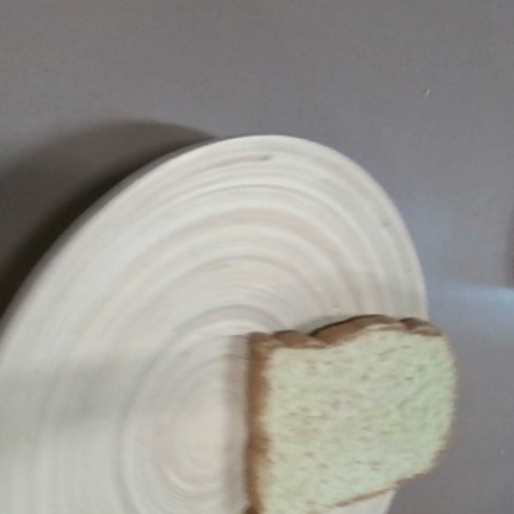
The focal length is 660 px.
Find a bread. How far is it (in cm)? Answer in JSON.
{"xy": [352, 401], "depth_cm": 38.4}
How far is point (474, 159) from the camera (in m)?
0.504
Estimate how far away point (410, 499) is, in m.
0.553
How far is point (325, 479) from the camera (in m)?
0.387
